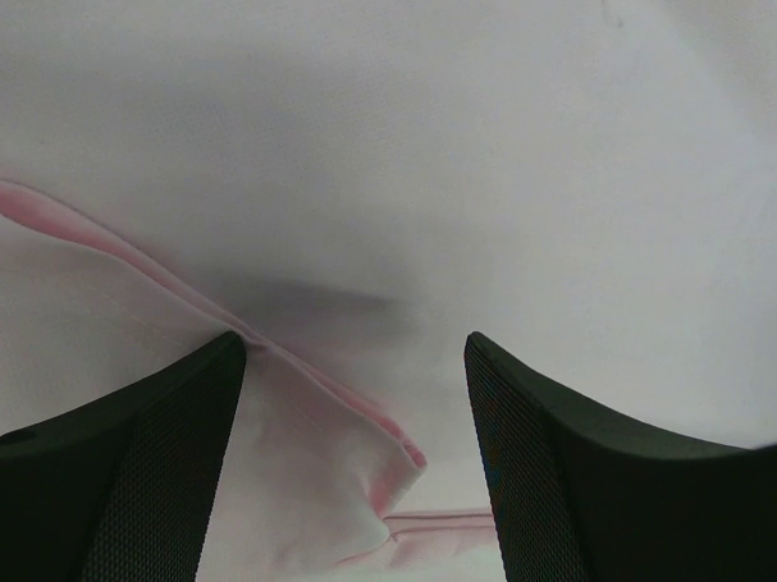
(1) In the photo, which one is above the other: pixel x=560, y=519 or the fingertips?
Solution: the fingertips
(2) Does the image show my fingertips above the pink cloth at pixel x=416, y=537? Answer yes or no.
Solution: yes
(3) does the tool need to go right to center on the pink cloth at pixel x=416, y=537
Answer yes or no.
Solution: yes
